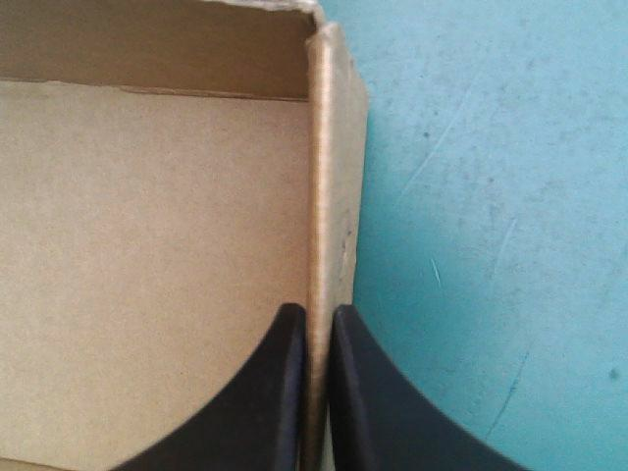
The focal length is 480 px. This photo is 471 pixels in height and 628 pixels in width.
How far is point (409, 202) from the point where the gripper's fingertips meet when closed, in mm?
94

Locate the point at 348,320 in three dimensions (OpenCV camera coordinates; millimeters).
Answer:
(8, 24, 109)

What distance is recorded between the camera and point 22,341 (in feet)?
0.74

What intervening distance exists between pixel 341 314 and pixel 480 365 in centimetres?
11.1

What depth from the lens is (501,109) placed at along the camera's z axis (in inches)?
7.59

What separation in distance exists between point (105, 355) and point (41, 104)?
0.377 ft

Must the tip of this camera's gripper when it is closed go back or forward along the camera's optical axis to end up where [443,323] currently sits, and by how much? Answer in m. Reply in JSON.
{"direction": "forward", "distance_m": 0.076}

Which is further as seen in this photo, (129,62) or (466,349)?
(466,349)

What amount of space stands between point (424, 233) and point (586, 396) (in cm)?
8.8

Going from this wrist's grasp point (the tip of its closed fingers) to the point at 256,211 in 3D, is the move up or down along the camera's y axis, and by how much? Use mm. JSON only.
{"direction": "up", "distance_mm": 33}

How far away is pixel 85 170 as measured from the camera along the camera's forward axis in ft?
0.70

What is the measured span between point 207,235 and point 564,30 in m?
0.16

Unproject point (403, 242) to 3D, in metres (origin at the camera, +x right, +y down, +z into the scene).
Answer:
(0.038, 0.013, 0.201)

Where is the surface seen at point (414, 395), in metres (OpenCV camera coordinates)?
(0.017, 0.030, 0.081)

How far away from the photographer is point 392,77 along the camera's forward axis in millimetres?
200

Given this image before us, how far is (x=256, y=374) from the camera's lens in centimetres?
8.6

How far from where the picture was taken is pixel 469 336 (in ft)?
0.65

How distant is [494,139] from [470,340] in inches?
3.20

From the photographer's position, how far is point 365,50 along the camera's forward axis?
0.20 metres

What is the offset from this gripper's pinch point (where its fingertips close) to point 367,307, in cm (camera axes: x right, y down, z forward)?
(2.2, 0.8, 8.1)

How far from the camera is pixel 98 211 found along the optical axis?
0.703ft

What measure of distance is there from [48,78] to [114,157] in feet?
0.14

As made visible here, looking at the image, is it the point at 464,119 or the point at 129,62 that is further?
the point at 464,119

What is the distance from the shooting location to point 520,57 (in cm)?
19.1
